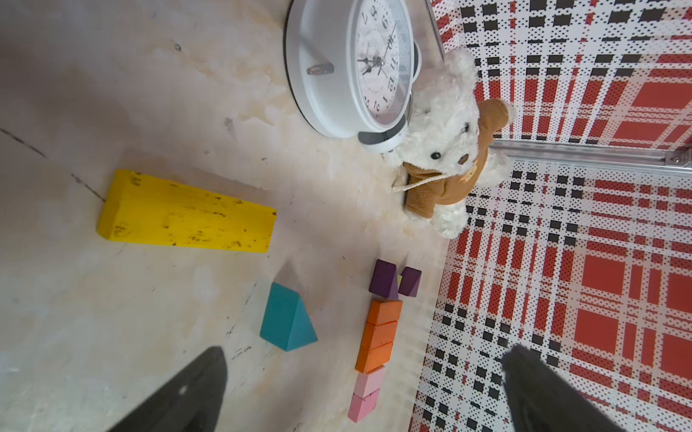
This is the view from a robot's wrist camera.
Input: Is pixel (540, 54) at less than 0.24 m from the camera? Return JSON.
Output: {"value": false}
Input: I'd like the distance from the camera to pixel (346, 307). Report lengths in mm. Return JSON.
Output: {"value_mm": 341}
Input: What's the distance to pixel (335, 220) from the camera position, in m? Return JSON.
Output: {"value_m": 0.289}
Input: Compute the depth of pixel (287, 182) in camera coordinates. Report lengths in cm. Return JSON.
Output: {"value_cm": 22.5}
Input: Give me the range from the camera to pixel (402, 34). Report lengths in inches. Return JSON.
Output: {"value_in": 9.3}
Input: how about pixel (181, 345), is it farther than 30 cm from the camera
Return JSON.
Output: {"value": false}
